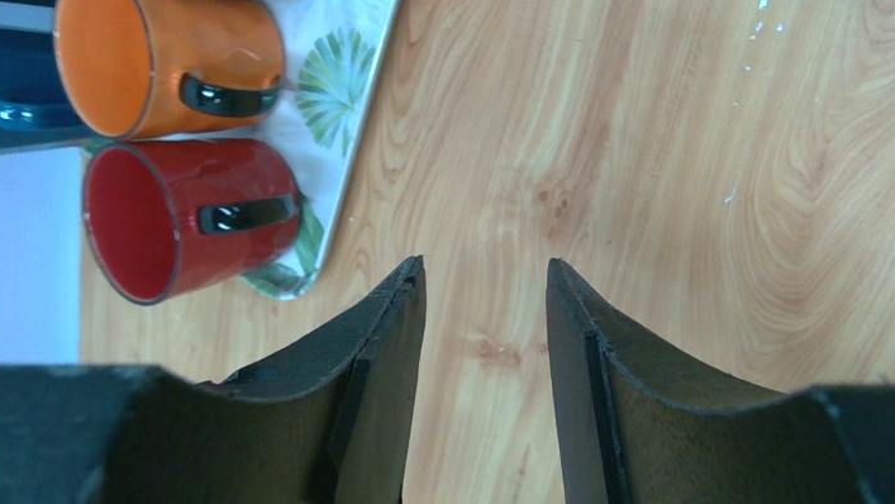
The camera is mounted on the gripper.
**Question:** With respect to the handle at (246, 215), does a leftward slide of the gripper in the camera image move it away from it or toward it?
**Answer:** toward it

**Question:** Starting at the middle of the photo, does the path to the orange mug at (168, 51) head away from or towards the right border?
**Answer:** away from

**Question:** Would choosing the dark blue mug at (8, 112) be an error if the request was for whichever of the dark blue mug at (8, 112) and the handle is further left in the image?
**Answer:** no

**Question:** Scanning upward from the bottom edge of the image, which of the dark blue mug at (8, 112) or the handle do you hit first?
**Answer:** the handle

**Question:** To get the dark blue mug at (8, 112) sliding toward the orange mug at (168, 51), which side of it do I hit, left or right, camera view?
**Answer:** left

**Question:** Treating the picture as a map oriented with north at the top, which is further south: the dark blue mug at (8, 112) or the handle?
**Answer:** the handle

